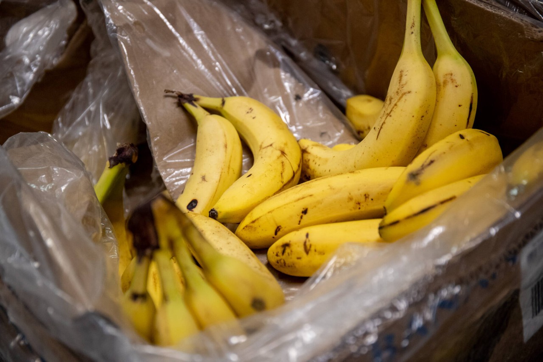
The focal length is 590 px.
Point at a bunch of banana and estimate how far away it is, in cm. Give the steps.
Location: (395, 209)
Opposite edges: (251, 245), (501, 152)
Span in pixels = √((501 − 251)² + (245 − 152)²) = 267 px
Real span ≈ 22.1 cm
Depth = focal length × real span / span in pixels = 590 × 22.1 / 267 = 48.8 cm
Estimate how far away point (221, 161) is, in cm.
63.4
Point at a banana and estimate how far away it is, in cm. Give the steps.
Location: (319, 204)
Opposite edges: (236, 232), (401, 172)
Span in pixels = √((401 − 236)² + (232 − 172)²) = 176 px
Real span ≈ 15.6 cm
Depth = focal length × real span / span in pixels = 590 × 15.6 / 176 = 52.3 cm
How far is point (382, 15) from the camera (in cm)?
67.5
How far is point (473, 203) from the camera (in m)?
0.41
